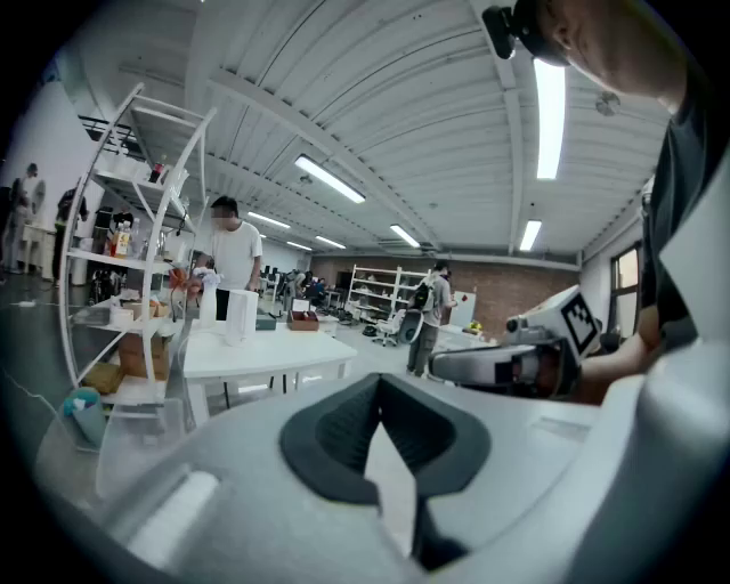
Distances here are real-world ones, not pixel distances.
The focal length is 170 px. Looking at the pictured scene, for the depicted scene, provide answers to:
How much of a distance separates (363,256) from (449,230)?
3.10 m

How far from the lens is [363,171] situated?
86.54 inches

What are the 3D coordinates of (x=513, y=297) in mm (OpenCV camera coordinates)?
(3634, 194, 3708)

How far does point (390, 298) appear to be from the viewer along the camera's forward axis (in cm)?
525.1

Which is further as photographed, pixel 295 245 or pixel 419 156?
pixel 295 245

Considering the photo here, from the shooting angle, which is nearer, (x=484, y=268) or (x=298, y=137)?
(x=298, y=137)

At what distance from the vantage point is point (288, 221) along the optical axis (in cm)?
516.6

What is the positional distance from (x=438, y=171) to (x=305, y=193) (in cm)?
273.2

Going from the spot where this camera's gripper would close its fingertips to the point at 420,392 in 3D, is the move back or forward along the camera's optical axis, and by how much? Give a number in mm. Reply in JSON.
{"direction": "back", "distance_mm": 31}

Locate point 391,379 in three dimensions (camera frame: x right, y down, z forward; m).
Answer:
(0.012, 0.055, 0.098)

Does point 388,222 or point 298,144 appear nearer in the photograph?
point 298,144

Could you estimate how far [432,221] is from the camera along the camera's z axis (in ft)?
11.72

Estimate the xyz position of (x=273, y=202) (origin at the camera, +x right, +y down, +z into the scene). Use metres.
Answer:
(-2.604, -2.292, 3.870)

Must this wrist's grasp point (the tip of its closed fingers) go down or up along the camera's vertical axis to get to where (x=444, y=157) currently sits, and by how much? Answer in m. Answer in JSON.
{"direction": "up", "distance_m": 1.701}

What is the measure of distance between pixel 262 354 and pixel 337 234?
17.780 feet

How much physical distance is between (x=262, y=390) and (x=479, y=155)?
134.41 inches

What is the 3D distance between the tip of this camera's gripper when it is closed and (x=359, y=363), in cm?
273.6

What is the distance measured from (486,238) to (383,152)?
3.19 meters

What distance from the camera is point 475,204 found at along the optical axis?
2.54 m

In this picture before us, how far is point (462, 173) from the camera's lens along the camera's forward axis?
1.93m

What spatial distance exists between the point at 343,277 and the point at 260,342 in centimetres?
518.8

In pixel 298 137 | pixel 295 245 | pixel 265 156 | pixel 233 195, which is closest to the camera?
pixel 298 137

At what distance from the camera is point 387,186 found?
8.570ft

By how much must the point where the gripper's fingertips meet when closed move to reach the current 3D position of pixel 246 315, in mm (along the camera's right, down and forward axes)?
(-539, 56, 520)

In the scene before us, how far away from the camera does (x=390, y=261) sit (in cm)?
558.0

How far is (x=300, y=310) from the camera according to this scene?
4.037 feet

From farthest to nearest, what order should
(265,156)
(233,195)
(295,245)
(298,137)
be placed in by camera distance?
(295,245) > (233,195) > (265,156) > (298,137)
